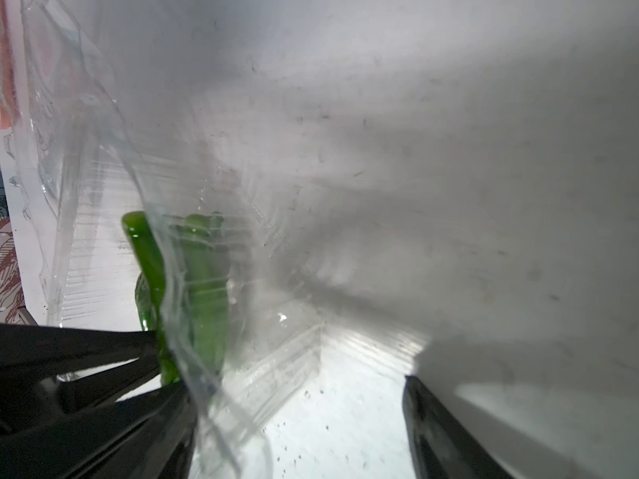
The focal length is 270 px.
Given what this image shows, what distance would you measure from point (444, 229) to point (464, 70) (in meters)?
0.04

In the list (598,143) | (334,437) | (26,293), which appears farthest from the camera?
(26,293)

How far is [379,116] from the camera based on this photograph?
89mm

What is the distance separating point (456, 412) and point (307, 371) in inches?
2.37

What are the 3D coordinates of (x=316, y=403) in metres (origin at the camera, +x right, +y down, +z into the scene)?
(-0.002, 0.073, 0.129)

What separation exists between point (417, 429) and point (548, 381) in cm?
3.9

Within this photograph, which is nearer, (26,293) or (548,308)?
(548,308)

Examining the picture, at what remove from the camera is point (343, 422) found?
0.400 ft

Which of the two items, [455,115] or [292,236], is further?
[292,236]

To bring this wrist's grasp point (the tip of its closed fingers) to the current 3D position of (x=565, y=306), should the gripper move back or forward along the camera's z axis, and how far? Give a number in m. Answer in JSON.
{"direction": "back", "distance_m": 0.020}

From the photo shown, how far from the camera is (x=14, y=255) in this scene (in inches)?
20.13

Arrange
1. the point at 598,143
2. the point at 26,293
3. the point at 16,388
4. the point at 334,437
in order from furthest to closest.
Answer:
the point at 26,293 > the point at 334,437 > the point at 16,388 > the point at 598,143

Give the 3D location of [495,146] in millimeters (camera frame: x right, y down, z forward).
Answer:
(47, -23, 75)

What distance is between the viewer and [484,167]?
3.05 inches

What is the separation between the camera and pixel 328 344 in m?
0.12

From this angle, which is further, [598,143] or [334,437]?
[334,437]

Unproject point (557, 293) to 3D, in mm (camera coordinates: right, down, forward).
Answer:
(63, 13, 75)

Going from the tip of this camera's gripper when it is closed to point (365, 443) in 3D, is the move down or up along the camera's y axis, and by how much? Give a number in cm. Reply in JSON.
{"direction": "down", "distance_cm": 3.2}

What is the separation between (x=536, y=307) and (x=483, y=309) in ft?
0.04

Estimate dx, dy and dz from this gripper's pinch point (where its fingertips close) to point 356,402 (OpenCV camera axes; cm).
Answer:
(2.1, 1.5, 2.1)

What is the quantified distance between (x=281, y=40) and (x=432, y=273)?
0.321 feet

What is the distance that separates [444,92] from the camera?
79mm

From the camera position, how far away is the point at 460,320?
0.09 meters

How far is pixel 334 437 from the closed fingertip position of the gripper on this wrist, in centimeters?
4.9

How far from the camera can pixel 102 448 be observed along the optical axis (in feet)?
0.22

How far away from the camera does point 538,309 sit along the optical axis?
3.07 inches

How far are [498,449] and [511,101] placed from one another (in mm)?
98
